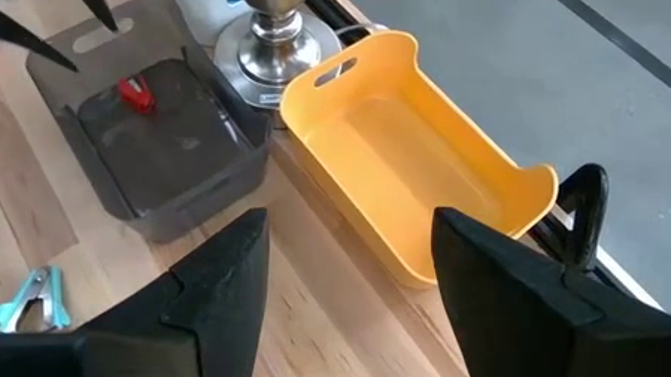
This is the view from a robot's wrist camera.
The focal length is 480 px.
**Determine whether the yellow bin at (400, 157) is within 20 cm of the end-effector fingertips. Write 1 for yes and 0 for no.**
0

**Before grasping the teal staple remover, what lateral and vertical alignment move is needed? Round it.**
Left: 23 cm; down: 18 cm.

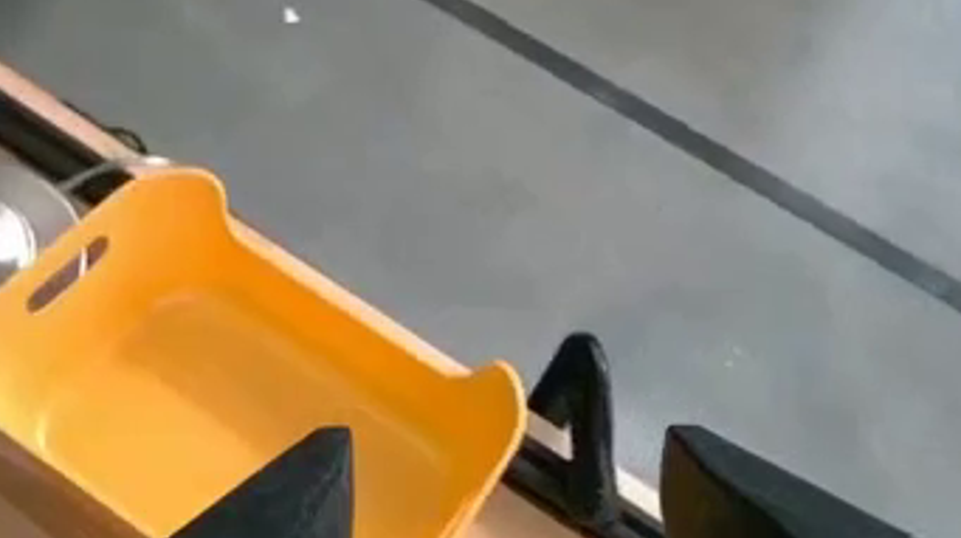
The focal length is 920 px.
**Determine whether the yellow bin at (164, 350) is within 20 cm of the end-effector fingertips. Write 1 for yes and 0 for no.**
0

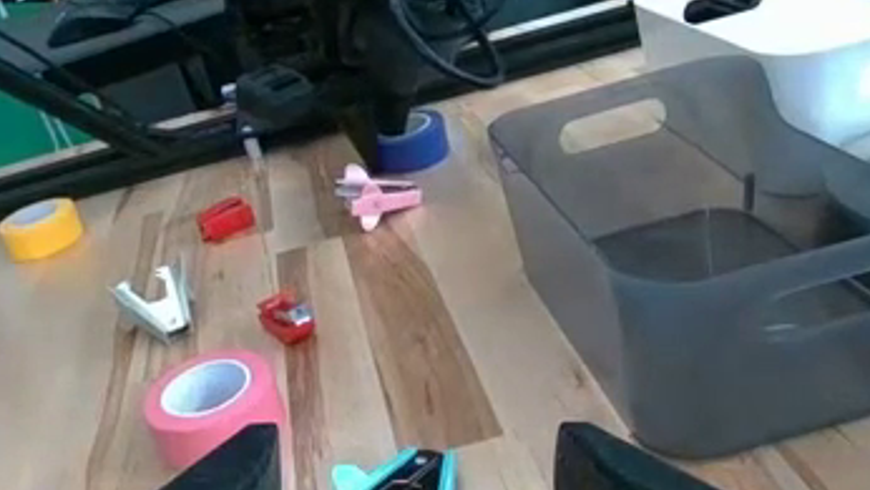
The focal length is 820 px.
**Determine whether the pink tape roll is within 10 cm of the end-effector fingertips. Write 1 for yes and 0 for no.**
0

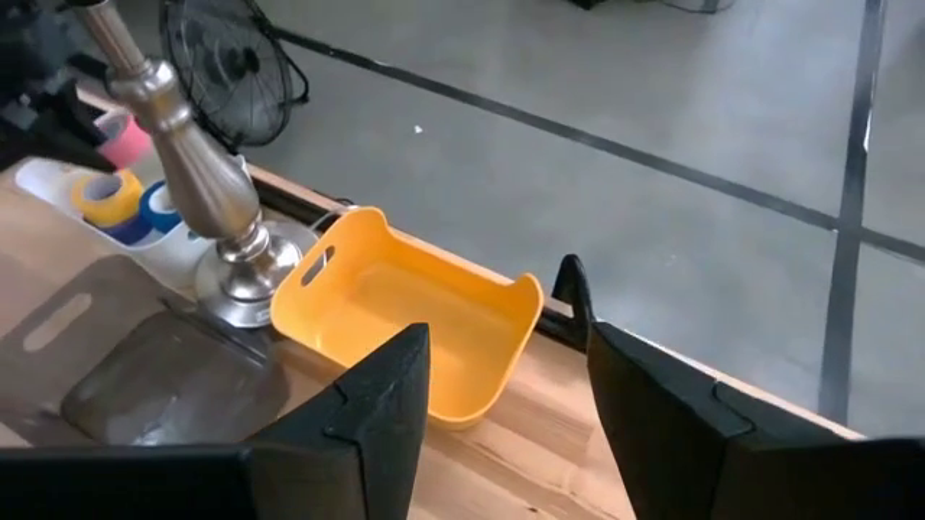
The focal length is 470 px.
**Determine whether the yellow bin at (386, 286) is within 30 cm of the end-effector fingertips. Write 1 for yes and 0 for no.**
0

